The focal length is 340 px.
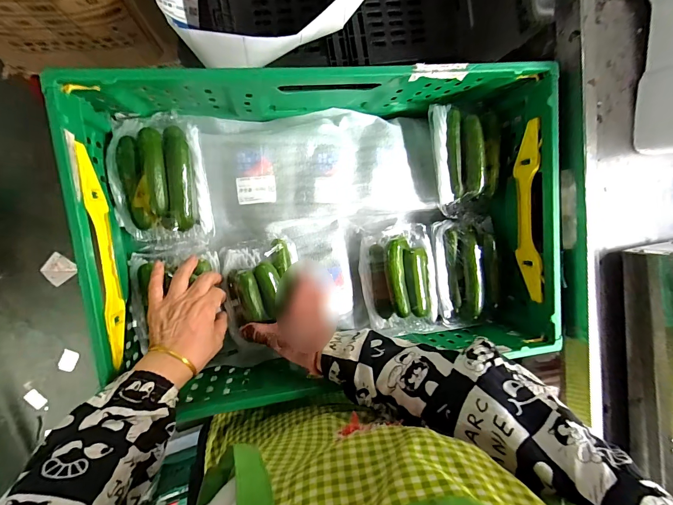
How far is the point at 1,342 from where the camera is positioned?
111.4 cm

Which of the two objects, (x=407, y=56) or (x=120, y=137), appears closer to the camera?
(x=120, y=137)

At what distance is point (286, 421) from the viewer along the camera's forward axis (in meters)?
0.410

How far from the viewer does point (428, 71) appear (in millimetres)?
413

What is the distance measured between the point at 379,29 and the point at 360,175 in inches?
9.75

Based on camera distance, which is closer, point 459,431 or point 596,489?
point 596,489

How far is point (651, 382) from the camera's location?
518 mm

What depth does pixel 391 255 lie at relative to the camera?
528mm

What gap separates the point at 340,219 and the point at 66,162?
0.369 m

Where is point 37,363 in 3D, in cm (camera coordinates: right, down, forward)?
(-102.2, 37.9, 116.1)

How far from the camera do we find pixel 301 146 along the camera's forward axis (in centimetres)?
54.0

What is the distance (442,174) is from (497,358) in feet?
1.050

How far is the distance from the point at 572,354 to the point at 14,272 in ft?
4.956

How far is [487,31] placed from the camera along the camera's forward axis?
0.880 meters

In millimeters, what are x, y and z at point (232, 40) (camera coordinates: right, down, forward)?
(-145, -294, 472)

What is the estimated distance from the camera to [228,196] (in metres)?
0.546

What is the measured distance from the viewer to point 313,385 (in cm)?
43.6

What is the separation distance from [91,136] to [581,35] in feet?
2.096

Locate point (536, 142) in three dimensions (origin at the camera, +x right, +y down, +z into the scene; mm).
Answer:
(288, -159, 490)

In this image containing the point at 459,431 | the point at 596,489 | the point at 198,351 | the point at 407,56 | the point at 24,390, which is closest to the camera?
the point at 596,489

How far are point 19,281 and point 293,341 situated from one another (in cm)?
118.9

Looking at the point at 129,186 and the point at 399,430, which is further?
the point at 129,186

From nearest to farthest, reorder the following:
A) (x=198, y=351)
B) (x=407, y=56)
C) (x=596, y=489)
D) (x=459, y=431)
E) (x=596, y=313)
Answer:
1. (x=596, y=489)
2. (x=459, y=431)
3. (x=198, y=351)
4. (x=596, y=313)
5. (x=407, y=56)
